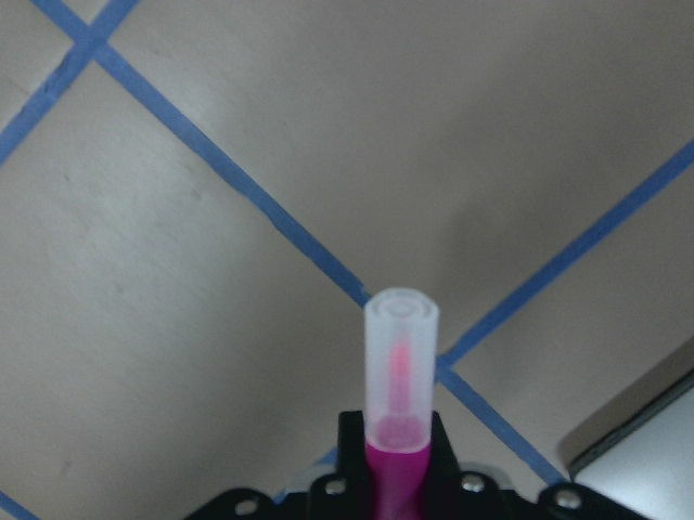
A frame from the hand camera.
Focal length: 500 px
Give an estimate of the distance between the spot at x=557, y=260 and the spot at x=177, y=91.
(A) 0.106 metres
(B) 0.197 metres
(B)
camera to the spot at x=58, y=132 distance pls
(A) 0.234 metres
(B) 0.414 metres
(A)
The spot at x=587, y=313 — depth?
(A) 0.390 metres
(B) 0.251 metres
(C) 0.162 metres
(B)
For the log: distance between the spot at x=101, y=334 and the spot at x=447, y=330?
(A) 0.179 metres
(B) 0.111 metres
(A)
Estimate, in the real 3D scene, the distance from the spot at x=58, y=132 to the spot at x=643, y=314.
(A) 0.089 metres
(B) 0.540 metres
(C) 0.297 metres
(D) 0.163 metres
(C)
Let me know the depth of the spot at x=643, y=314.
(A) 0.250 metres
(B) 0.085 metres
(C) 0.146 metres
(A)
